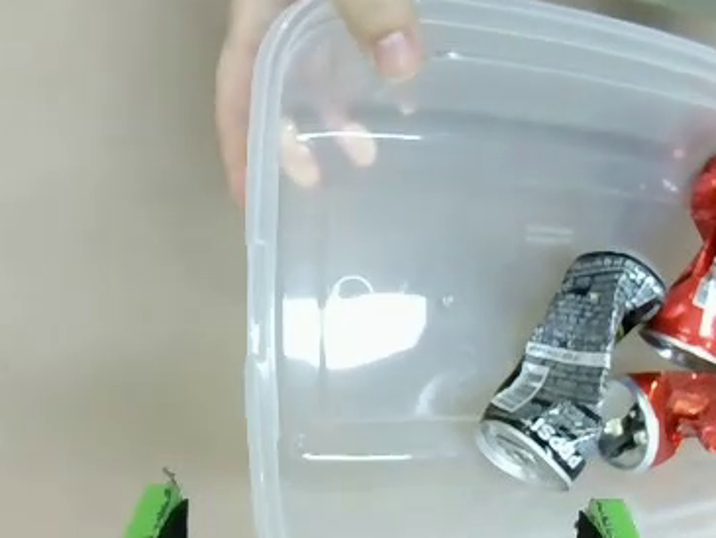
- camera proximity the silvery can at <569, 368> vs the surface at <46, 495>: silvery can at <569, 368>
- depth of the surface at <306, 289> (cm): 33.3
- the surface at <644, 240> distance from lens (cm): 38.0
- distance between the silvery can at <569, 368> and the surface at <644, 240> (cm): 11.4
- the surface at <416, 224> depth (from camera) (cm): 34.7
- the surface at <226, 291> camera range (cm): 39.7
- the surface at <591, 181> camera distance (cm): 36.9
